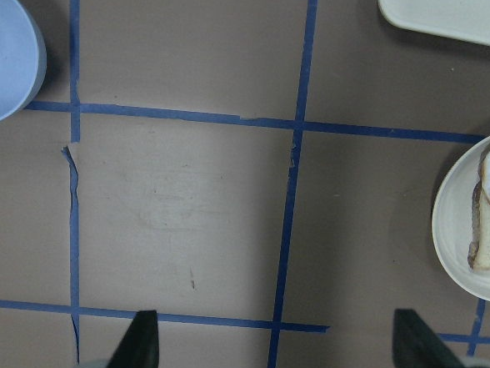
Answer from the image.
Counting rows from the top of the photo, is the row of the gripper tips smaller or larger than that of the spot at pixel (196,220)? larger
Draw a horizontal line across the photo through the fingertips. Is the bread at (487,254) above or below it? above
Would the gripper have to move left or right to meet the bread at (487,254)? right
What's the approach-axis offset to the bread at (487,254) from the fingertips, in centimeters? 26.3 cm
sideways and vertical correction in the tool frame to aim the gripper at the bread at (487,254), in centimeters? 25.6 cm to the right / 5.4 cm down
